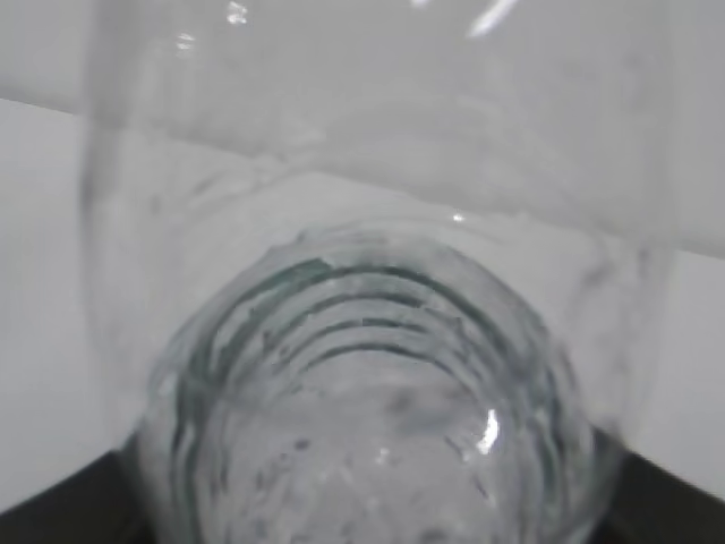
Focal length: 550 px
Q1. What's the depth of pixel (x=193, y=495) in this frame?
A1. 3.0 in.

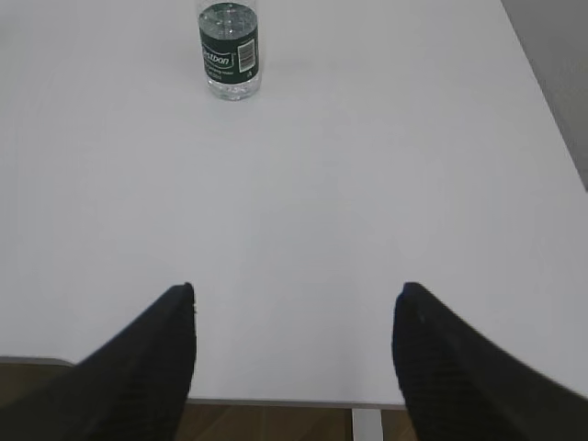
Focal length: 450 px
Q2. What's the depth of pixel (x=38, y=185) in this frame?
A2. 16.5 in.

